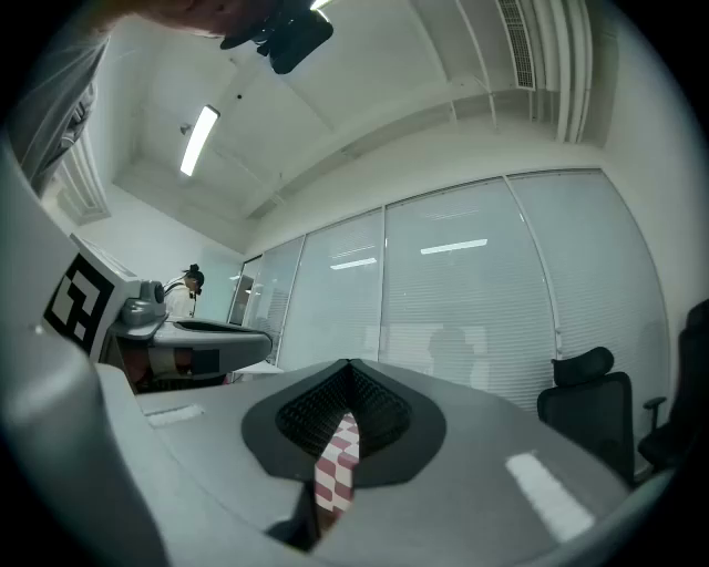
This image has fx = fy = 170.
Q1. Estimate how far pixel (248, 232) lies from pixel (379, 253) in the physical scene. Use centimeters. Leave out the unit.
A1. 328.6

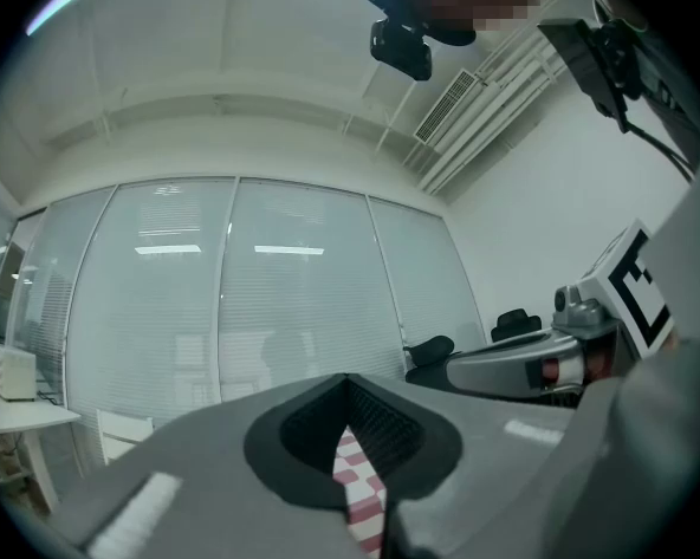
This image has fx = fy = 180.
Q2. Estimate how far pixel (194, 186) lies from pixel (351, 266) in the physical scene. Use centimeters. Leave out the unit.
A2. 124.7

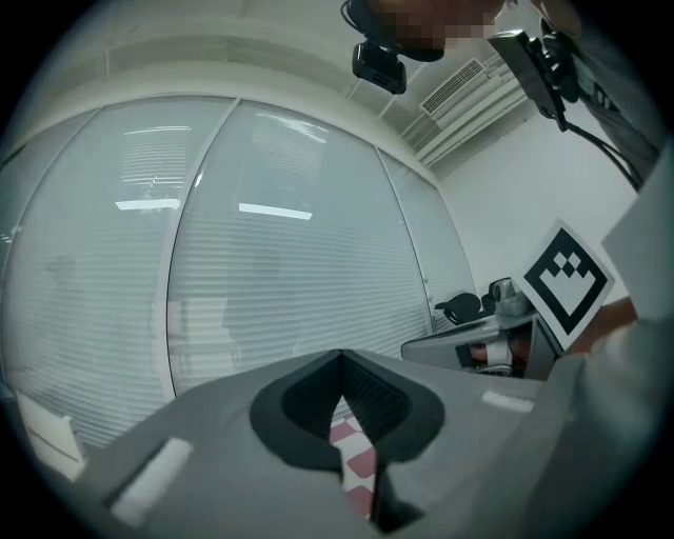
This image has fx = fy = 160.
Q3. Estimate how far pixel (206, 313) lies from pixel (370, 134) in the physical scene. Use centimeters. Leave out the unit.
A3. 168.0

